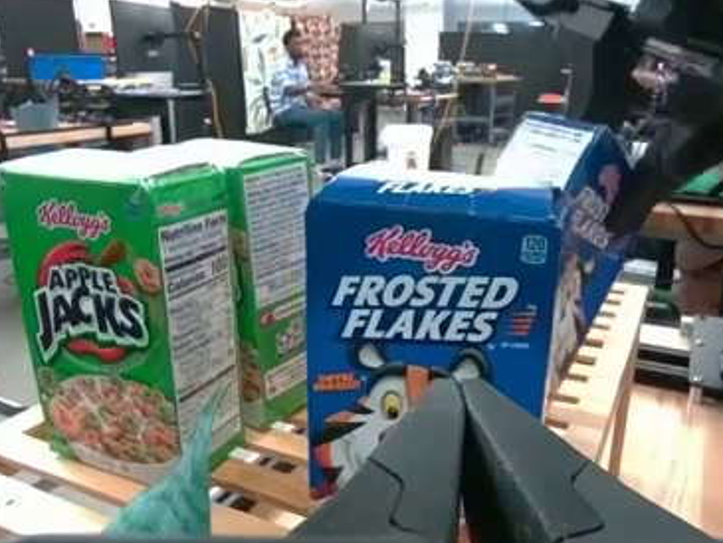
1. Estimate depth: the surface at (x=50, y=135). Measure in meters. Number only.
3.332
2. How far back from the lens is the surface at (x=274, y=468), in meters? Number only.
0.271
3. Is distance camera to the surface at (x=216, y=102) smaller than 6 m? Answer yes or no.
Yes.
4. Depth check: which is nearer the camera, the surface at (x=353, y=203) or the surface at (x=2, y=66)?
surface at (x=353, y=203)
